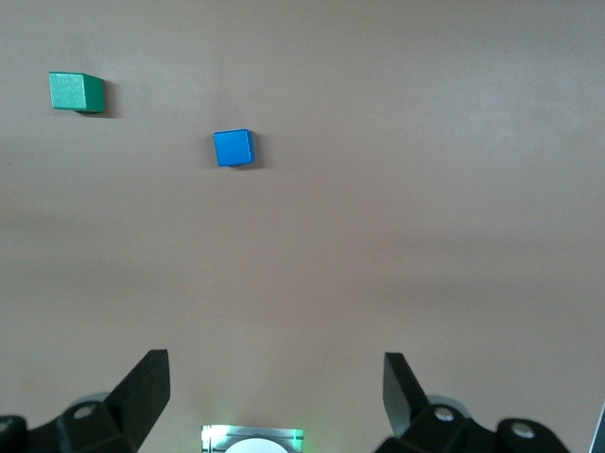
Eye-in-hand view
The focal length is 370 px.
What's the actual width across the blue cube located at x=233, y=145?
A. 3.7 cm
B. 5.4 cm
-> B. 5.4 cm
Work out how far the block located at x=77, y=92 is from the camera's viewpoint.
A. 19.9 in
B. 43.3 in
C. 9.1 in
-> A. 19.9 in
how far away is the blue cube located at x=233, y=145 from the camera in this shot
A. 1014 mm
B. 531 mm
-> B. 531 mm
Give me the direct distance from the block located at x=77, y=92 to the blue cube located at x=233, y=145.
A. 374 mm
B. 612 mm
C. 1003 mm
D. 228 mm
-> D. 228 mm
